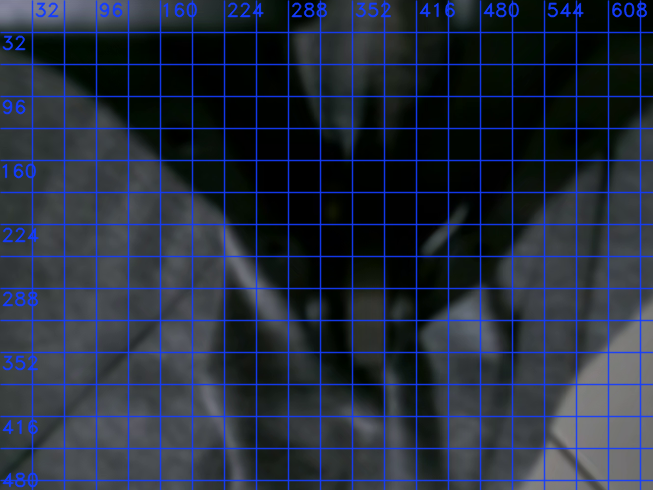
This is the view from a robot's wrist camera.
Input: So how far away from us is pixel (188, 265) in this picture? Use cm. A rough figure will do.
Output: 14 cm
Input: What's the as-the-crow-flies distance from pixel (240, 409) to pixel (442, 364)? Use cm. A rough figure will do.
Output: 5 cm
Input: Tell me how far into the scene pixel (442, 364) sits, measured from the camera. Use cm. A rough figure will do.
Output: 12 cm
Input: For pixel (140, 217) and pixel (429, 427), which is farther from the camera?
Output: Pixel (140, 217)
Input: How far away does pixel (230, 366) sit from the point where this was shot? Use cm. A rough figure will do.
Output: 13 cm
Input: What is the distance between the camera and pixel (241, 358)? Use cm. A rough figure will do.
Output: 13 cm
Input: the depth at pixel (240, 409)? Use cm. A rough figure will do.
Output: 12 cm
